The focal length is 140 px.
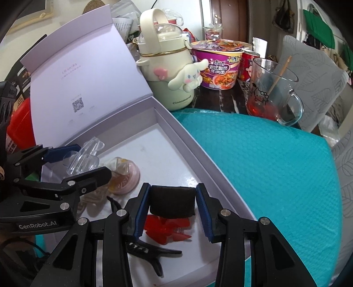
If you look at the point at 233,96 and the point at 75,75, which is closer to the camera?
the point at 75,75

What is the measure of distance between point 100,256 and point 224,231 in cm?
16.2

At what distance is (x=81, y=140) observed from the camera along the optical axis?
171 millimetres

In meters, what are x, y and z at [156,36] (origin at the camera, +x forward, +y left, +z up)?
(0.134, 0.022, 0.154)

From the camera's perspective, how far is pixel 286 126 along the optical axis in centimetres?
17.3

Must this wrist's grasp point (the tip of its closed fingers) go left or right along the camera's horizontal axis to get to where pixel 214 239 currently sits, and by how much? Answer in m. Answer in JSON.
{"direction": "right", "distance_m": 0.021}

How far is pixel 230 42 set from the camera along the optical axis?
24.7 cm

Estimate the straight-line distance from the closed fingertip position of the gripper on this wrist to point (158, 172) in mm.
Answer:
53

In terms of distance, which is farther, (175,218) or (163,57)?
(163,57)

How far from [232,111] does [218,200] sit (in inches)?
8.21

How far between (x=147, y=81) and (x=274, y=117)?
0.229 metres

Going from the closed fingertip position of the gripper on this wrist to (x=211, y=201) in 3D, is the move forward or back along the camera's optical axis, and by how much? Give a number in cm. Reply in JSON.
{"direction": "back", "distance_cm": 4.3}

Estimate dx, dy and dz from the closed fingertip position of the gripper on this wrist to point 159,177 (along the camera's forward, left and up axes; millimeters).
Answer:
(44, 19, 2)

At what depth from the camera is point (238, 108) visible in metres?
0.247

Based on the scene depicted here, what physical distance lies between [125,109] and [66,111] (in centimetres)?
10.3

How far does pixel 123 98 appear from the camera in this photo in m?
0.176

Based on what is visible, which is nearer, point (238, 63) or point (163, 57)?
point (163, 57)

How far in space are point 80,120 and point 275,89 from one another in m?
0.295

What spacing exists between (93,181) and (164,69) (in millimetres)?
173

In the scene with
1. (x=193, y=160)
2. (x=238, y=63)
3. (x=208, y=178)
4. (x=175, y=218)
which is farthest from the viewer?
(x=238, y=63)

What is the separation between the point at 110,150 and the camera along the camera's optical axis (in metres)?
0.209

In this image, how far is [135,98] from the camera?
180 millimetres

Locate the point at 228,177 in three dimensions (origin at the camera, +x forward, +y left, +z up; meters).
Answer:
(0.159, -0.069, -0.034)

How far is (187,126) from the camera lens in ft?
0.695

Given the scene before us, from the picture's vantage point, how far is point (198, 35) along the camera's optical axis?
55.5 centimetres

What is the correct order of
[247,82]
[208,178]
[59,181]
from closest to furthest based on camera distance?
[208,178]
[59,181]
[247,82]

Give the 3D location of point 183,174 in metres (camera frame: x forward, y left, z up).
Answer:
(0.171, -0.012, -0.030)
